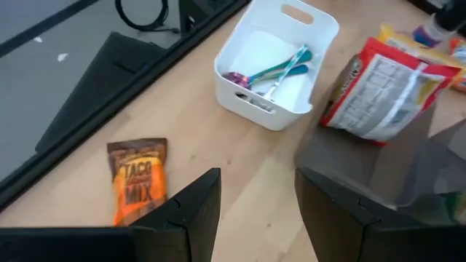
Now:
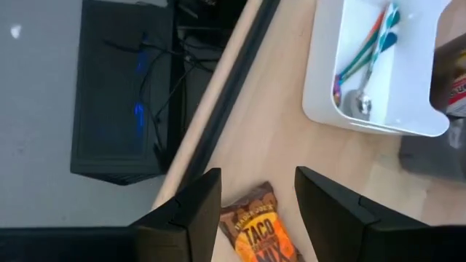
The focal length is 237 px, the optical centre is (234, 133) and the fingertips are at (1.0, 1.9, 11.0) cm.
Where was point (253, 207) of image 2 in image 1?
[142, 151]
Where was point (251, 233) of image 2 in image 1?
[130, 169]
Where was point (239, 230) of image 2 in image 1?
[121, 164]
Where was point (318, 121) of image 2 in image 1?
[226, 107]
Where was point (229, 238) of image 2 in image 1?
[112, 170]
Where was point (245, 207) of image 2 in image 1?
[137, 150]
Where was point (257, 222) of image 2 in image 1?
[139, 161]
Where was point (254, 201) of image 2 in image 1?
[146, 147]
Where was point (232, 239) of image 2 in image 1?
[115, 171]
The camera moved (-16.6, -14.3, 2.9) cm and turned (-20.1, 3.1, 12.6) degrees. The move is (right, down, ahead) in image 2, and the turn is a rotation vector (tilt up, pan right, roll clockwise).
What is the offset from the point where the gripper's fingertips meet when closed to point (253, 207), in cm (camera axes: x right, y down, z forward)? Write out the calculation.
Same point in image 1: (142, 151)
Lens distortion: small
Corrected for the turn = (142, 151) rotated by (20.1, -3.1, -12.6) degrees = (122, 89)
Disparity in x = 122 − 253 = -131 px
Pixels from centre = 122 − 234 = -112 px
Depth = (focal length × move right − pixels from centre × move ahead) ÷ disparity = (237 × (-16.6) − (-112) × 2.9) ÷ (-131) = (-3934.2 − (-324.8)) ÷ (-131) = -3609.4 ÷ (-131) = 27.6 cm
Right of the camera ≈ 2.1 cm
Down from the camera ≈ 8.7 cm
Offset = (right, down, depth) − fingertips = (2.1, 8.7, 27.6) − (1.0, 1.9, 11.0) = (1.1, 6.8, 16.6) cm
If I closed now, would that point be between the fingertips? no
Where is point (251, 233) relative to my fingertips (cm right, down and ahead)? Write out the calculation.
Same point in image 1: (130, 169)
Lens distortion: small
Corrected for the turn = (130, 169) rotated by (20.1, -3.1, -12.6) degrees = (117, 109)
Disparity in x = 117 − 251 = -134 px
Pixels from centre = 117 − 234 = -117 px
Depth = (focal length × move right − pixels from centre × move ahead) ÷ disparity = (237 × (-16.6) − (-117) × 2.9) ÷ (-134) = (-3934.2 − (-339.3)) ÷ (-134) = -3594.9 ÷ (-134) = 26.8 cm
Right of the camera ≈ 1.9 cm
Down from the camera ≈ 11.5 cm
Offset = (right, down, depth) − fingertips = (1.9, 11.5, 26.8) − (1.0, 1.9, 11.0) = (0.9, 9.6, 15.8) cm
If I closed now, would that point be between the fingertips? no
